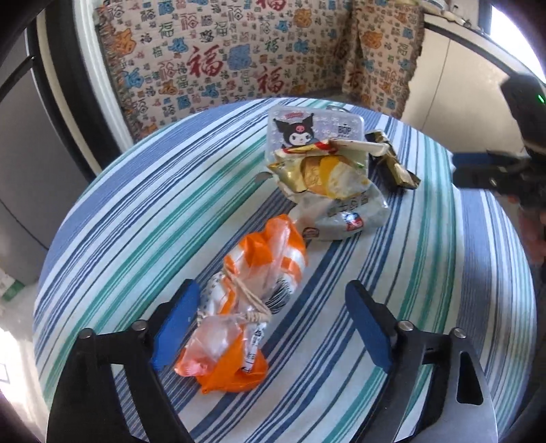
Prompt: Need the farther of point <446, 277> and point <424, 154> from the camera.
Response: Point <424, 154>

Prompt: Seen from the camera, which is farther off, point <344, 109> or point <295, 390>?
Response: Point <344, 109>

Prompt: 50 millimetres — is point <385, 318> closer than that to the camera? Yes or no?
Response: No

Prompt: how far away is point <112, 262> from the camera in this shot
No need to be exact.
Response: 132 millimetres

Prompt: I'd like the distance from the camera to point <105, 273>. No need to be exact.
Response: 127 millimetres

